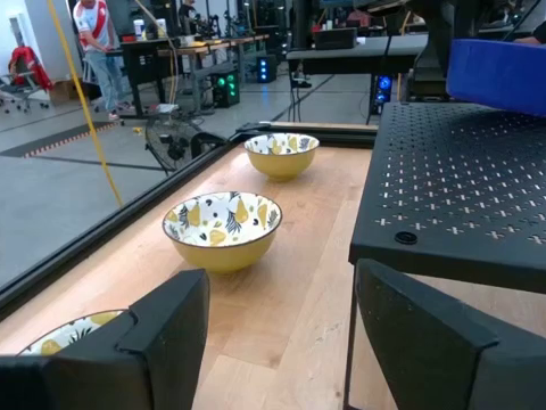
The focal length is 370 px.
The range from the camera to the spot at (218, 100) is 4.93 meters.
The segment joining the spot at (8, 138) and the spot at (232, 214) has a length of 4.76 meters.
The vector from the spot at (218, 100) to the spot at (16, 125) has a length of 2.70 meters.
